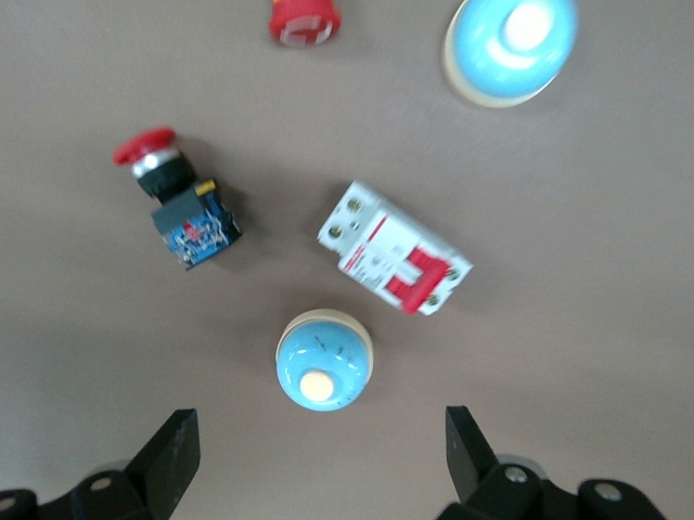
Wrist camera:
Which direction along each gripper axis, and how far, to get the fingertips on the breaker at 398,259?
Right: 3.5 centimetres, up: 5.6 centimetres, forward: 4.3 centimetres
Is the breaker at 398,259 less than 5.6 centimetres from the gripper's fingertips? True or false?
False
